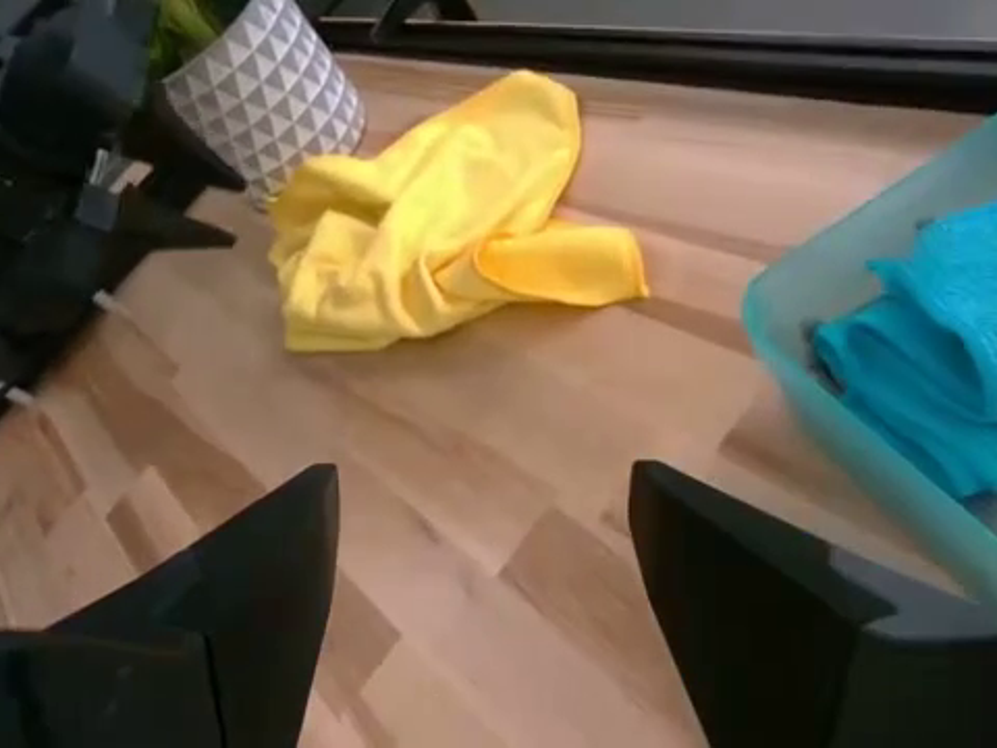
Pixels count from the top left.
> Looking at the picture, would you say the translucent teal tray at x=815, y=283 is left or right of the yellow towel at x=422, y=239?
right
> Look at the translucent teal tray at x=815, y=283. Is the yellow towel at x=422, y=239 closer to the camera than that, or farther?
farther
